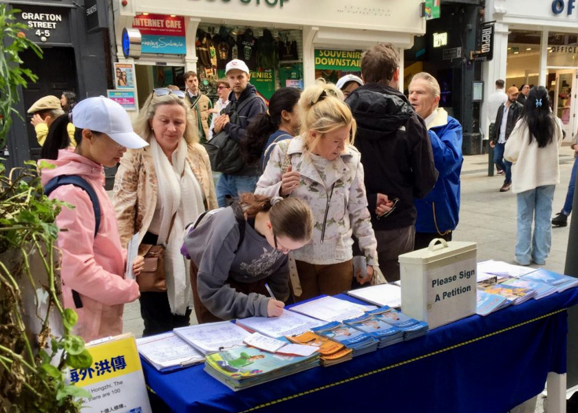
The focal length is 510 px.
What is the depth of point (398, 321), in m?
2.059
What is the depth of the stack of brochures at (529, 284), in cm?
252.7
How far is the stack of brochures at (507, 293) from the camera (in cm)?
243.2
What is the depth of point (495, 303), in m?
2.318
